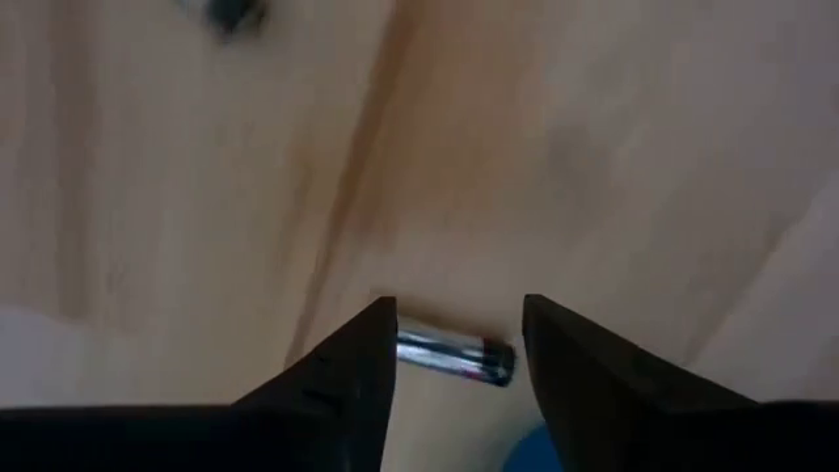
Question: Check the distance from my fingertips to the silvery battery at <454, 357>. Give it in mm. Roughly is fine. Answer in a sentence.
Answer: The Euclidean distance from the gripper fingertips to the silvery battery at <454, 357> is 35 mm.

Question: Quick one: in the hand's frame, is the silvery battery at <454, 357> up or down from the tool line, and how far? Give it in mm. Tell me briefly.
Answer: It's 28 mm down.

